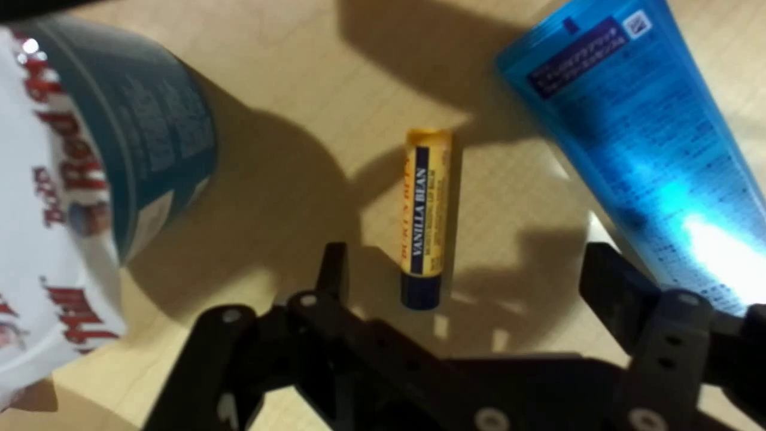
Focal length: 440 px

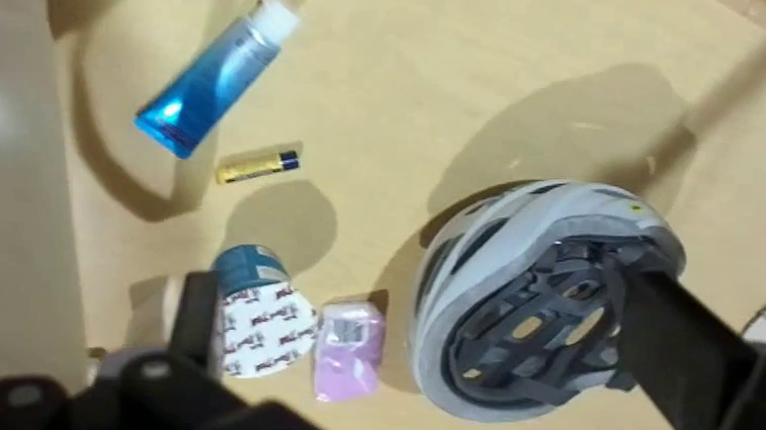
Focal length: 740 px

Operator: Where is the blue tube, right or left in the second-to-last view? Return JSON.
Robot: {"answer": "right"}
